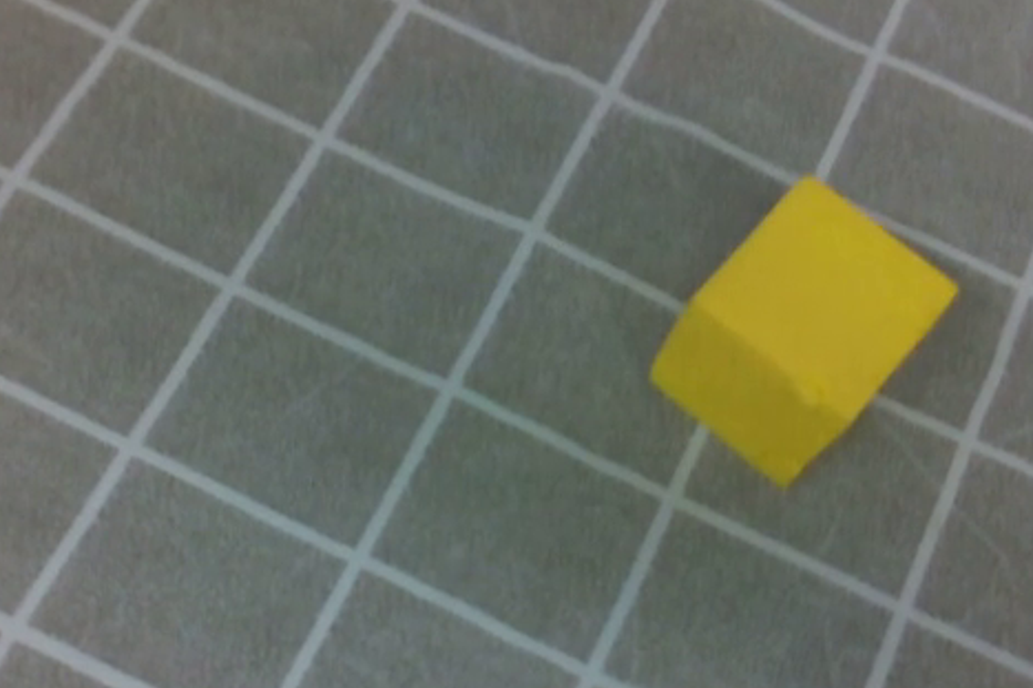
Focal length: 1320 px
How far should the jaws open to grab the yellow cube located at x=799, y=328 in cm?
about 3.4 centimetres
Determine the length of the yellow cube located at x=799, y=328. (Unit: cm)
about 4.9 centimetres
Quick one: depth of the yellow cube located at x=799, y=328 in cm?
about 23.3 centimetres
